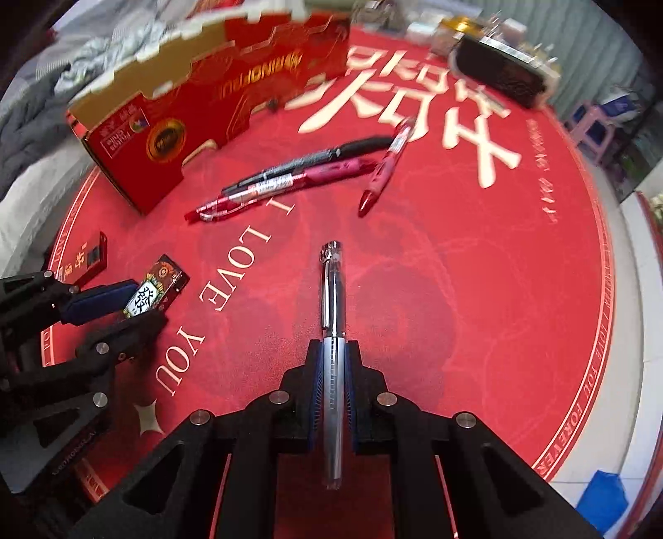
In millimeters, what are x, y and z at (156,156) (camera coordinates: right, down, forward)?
(-128, -92, 134)

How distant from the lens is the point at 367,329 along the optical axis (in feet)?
0.44

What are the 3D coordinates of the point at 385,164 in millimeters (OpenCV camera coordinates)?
(37, -86, 168)

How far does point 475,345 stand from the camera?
13.2 cm

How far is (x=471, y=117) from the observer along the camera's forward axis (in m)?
0.23

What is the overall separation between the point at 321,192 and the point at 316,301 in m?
0.08

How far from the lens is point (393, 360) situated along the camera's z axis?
0.421ft

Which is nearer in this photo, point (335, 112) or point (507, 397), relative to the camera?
point (507, 397)

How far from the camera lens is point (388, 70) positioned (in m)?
0.26

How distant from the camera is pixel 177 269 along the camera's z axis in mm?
133

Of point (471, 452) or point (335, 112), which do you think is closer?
point (471, 452)

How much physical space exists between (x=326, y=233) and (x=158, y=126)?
0.14 meters

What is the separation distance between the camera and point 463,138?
0.20 m

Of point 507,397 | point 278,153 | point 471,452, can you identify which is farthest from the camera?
point 278,153

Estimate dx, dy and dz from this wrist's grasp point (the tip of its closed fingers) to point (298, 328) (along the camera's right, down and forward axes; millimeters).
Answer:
(-20, -13, 4)

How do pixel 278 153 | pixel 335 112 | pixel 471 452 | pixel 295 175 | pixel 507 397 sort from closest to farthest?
pixel 471 452, pixel 507 397, pixel 295 175, pixel 278 153, pixel 335 112

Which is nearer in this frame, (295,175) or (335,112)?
(295,175)

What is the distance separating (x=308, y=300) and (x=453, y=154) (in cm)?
18.4

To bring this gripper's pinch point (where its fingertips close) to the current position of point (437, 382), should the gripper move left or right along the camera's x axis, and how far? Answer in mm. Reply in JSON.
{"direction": "right", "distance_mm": 55}

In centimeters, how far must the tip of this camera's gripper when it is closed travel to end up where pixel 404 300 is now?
4.8

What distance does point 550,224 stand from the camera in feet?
0.57

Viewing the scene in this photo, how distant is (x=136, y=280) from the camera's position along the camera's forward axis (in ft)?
0.45

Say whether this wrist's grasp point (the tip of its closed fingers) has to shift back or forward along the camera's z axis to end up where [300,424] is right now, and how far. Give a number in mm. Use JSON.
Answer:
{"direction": "back", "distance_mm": 59}

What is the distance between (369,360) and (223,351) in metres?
0.08

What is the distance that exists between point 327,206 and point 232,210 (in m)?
0.06

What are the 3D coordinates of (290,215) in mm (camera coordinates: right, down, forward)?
(-28, -44, 158)
